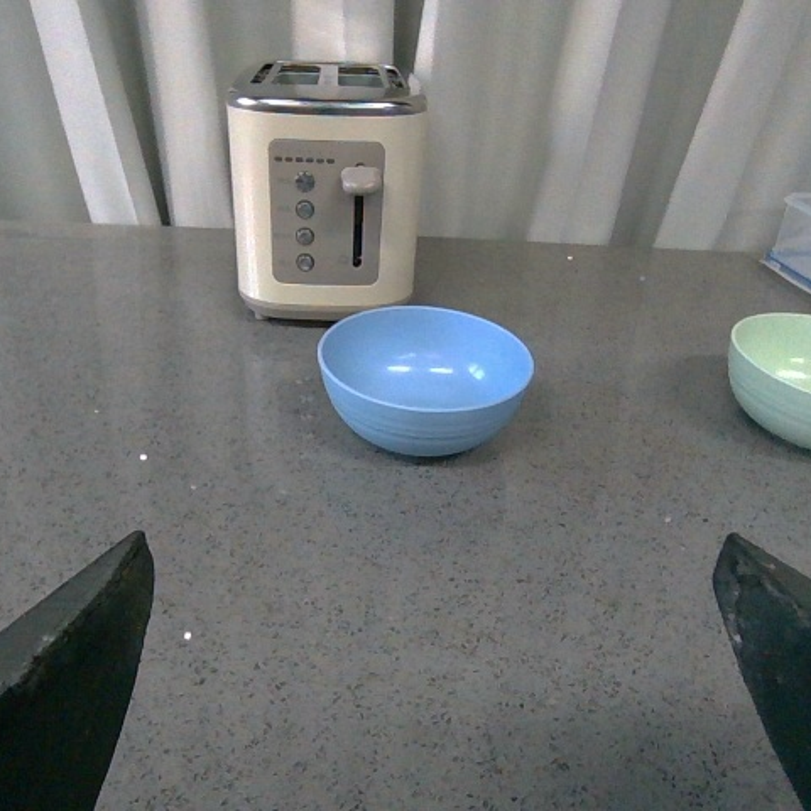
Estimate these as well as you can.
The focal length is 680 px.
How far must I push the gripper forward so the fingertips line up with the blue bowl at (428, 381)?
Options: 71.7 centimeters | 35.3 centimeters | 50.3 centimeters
35.3 centimeters
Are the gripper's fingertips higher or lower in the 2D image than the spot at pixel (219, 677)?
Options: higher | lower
higher
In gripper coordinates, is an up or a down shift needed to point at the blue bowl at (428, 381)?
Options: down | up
down
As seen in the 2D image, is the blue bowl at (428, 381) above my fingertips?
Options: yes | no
yes
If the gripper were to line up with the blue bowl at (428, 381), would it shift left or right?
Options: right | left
right
